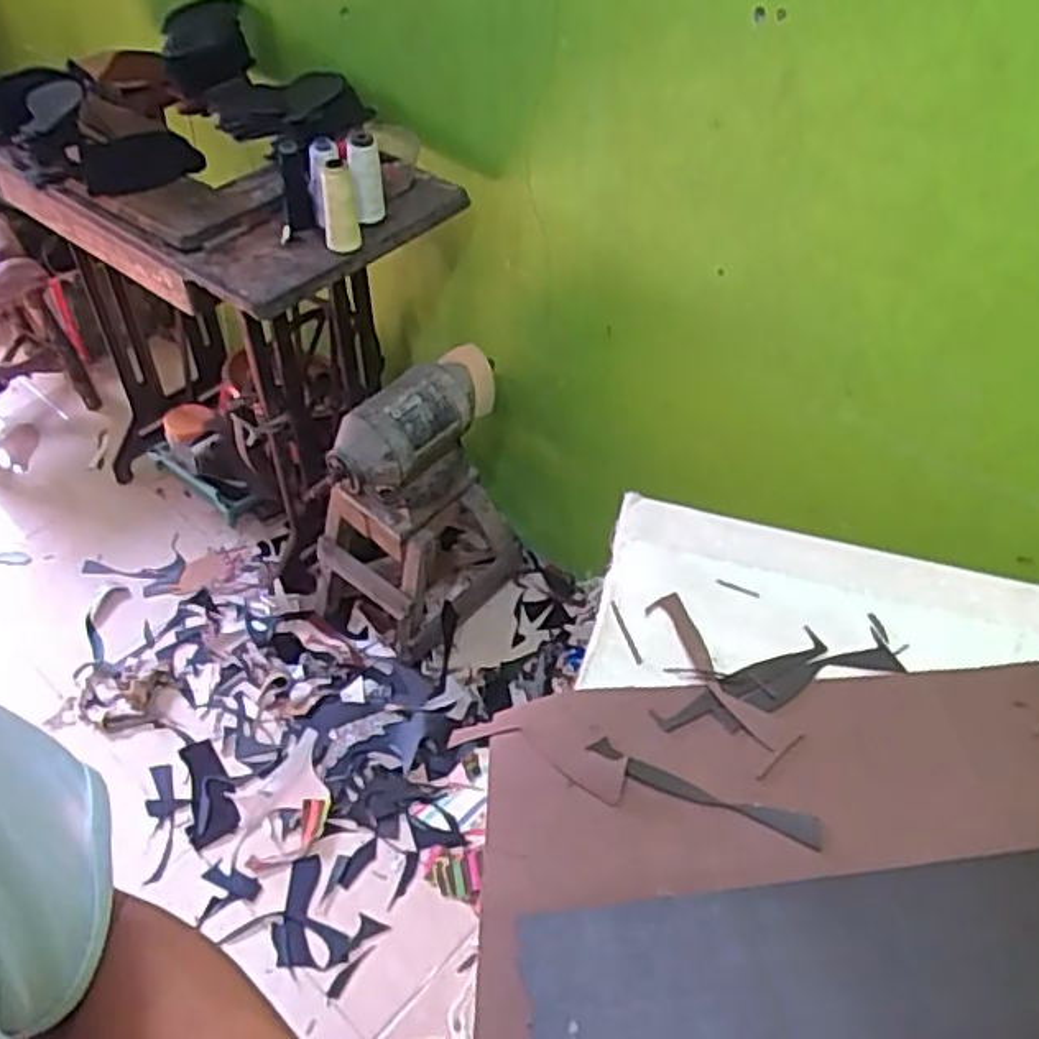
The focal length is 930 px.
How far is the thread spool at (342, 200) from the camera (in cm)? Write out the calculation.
Opposite edges: (332, 158), (346, 254)
Real span ≈ 12.4 cm
Span in the image = √((346 − 332)² + (254 − 158)²) = 97 px
Distance from the camera = focal length × real span ÷ span in the image = 930 × 12.4 ÷ 97 = 118.9 cm
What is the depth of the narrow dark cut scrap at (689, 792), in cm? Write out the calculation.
Opposite edges: (585, 747), (822, 836)
Real span ≈ 18.1 cm
Span in the image = √((822 − 585)² + (836 − 747)²) = 253 px
Distance from the camera = focal length × real span ÷ span in the image = 930 × 18.1 ÷ 253 = 66.5 cm
